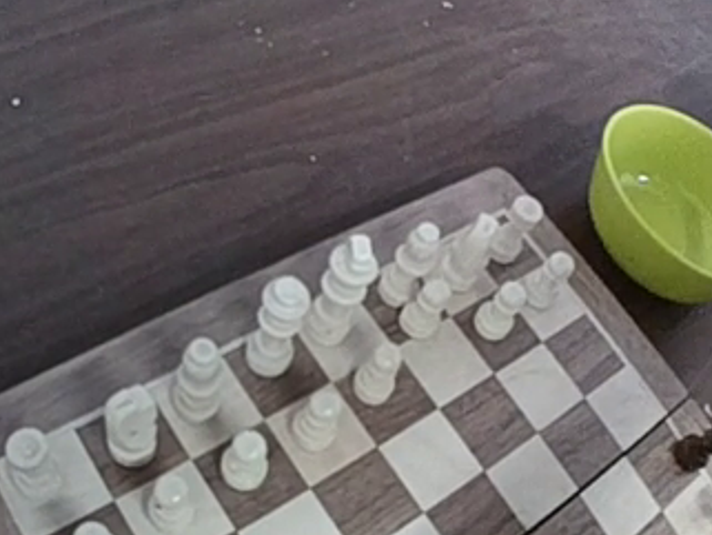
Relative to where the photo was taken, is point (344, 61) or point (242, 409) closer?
point (242, 409)

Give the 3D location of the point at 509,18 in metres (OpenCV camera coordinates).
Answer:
(0.107, -0.170, 0.490)

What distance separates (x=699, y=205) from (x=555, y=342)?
0.16 m

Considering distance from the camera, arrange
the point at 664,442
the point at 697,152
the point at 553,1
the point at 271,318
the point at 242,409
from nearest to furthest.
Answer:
the point at 271,318, the point at 242,409, the point at 664,442, the point at 697,152, the point at 553,1

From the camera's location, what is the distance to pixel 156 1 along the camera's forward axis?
0.42 m

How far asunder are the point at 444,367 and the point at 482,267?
0.04 m

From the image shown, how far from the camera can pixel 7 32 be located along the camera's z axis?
0.38m

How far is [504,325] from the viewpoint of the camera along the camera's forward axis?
0.30 m

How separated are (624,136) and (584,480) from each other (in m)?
0.19

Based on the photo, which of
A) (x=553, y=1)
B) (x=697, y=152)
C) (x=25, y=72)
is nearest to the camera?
(x=25, y=72)

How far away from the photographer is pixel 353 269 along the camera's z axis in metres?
0.25

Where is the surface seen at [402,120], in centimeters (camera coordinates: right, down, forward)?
(2.6, -8.0, 40.3)

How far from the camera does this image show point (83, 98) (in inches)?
14.17

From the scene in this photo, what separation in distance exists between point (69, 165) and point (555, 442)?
25.0 centimetres

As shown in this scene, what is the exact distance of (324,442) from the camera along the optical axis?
0.849 feet

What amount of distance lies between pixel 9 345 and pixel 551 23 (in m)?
0.41

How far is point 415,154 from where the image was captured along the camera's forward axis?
0.39 metres

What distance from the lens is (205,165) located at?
35.3 cm

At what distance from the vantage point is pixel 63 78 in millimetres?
364

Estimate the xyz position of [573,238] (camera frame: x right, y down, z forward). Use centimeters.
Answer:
(11.5, -1.7, 38.8)

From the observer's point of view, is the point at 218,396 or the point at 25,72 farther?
the point at 25,72

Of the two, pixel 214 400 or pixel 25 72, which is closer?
pixel 214 400

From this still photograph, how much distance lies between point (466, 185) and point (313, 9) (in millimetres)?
166
